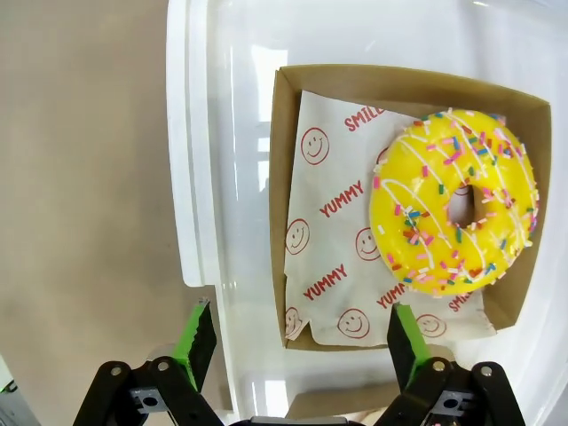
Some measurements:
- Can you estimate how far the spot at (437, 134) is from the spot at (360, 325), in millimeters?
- ~105 mm
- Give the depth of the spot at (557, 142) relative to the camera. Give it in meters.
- ~0.151 m
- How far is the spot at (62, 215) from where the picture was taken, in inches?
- ~7.0 in
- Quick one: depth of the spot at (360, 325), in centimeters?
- ~16.4 cm
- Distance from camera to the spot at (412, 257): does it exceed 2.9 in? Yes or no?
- Yes
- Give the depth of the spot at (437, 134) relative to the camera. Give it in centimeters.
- ~12.7 cm
